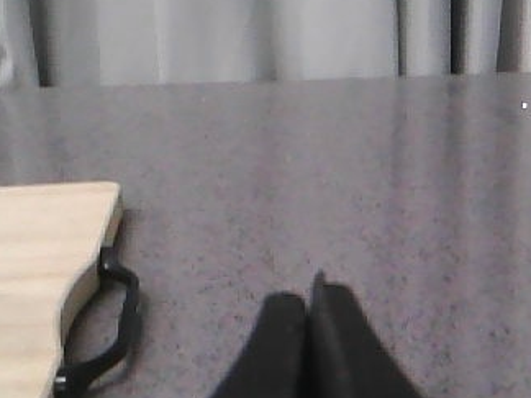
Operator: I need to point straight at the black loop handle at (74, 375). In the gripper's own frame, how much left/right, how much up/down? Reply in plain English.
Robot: To center the black loop handle at (74, 375) on the tool axis, the gripper moves 85mm to the left and 113mm down.
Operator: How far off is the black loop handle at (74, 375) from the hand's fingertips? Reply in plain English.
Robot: The gap between the jaw tips and the black loop handle at (74, 375) is about 200mm.
